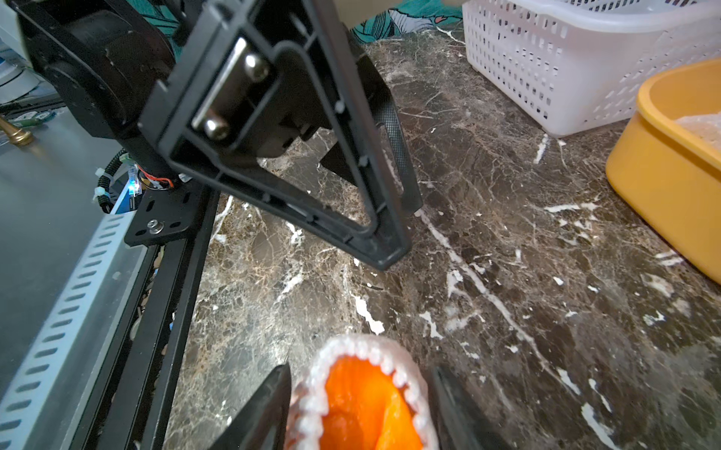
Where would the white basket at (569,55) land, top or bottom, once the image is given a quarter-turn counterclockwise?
Top.

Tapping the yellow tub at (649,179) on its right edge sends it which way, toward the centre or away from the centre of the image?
Toward the centre.

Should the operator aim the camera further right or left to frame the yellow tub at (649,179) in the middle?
Right.

